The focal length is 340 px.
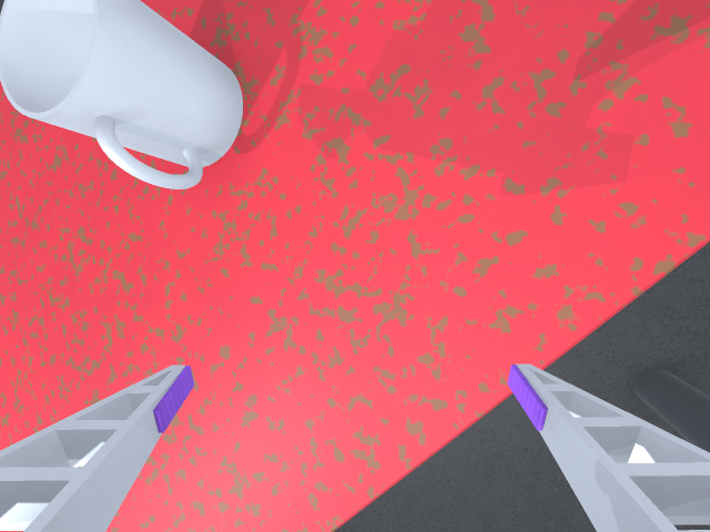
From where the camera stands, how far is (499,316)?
0.678 ft

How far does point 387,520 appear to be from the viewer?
1046mm

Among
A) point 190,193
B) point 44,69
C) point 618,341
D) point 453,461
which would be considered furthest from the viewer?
point 453,461

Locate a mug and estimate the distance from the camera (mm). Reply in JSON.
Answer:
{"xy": [120, 82], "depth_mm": 188}

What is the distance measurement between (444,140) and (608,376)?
0.91 m

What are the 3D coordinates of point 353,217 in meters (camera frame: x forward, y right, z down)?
(0.240, -0.001, -0.034)

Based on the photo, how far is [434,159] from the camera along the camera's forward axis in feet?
0.72

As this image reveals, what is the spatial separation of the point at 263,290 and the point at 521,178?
0.653 ft

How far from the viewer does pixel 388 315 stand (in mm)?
232

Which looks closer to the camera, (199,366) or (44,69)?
(44,69)

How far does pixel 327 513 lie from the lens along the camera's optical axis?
25.2 cm

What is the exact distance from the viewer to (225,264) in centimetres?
28.1

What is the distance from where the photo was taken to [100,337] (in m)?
0.34

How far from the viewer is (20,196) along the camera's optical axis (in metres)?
0.38

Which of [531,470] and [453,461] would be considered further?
[453,461]

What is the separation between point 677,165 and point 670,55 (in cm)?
5.7

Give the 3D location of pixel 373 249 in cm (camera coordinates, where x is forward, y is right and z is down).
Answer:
(23.5, 1.3, -1.1)

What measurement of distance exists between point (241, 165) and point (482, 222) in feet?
0.63
